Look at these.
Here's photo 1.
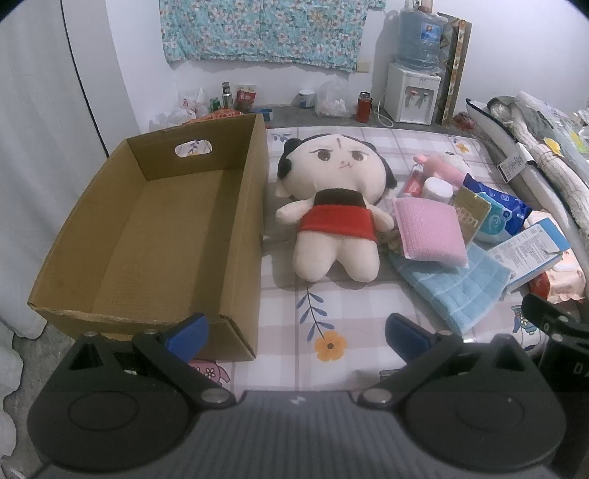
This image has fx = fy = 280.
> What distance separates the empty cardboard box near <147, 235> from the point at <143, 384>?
Somewhere around 41.6 centimetres.
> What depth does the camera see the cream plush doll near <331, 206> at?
That's 31.6 centimetres.
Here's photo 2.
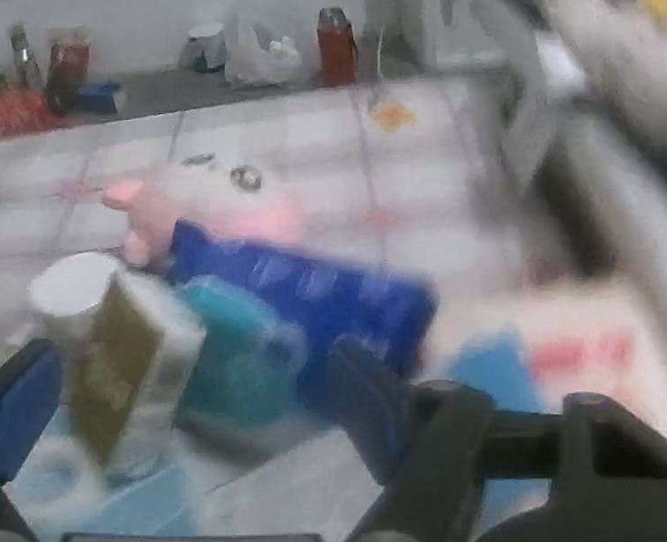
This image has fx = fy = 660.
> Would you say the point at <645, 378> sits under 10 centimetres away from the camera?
no
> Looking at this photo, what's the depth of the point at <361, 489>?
Maybe 21.3 centimetres.
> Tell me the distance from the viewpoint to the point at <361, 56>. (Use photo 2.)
I'd say 162.3 centimetres.
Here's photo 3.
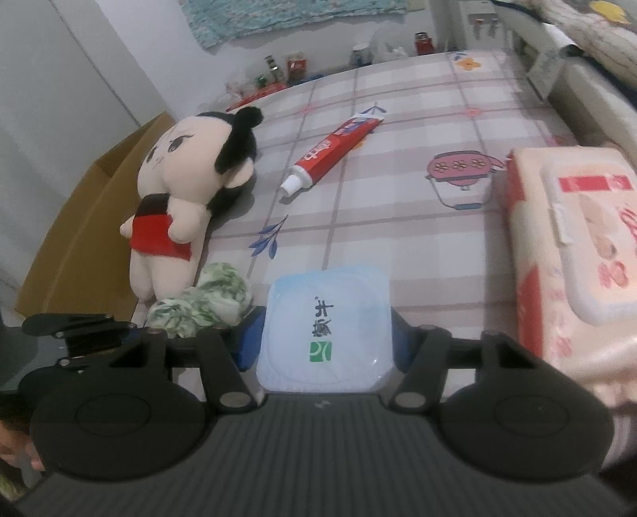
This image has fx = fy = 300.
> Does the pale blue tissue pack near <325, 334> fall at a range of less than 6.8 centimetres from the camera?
no
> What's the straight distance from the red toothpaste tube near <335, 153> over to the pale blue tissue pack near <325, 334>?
23.3 centimetres or so.
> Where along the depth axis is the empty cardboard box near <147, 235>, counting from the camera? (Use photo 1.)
41.3 centimetres or so.
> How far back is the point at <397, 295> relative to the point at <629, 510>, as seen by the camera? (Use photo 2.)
The point at <397, 295> is farther by 19.1 centimetres.
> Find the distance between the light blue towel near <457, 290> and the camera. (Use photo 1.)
That's 30.3 centimetres.
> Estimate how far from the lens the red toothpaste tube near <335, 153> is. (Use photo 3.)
Looks like 29.6 centimetres.
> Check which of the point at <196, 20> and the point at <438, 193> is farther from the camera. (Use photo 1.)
The point at <196, 20> is more distant.
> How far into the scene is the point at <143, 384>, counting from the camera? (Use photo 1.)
Around 5.7 centimetres.
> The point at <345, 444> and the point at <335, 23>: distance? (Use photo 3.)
About 179.4 centimetres, straight-line.
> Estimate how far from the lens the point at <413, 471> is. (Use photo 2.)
The depth is 7.9 centimetres.
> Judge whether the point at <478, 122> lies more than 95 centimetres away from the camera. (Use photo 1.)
no
